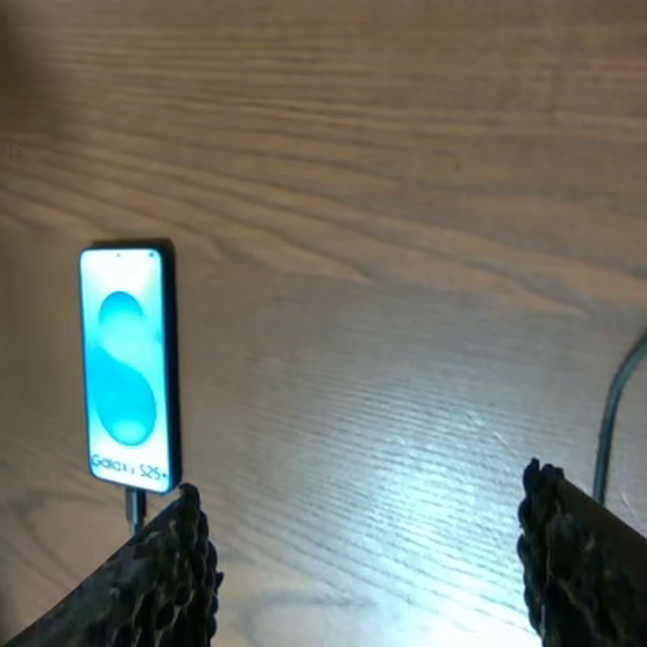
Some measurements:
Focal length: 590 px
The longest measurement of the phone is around 15.6 cm.
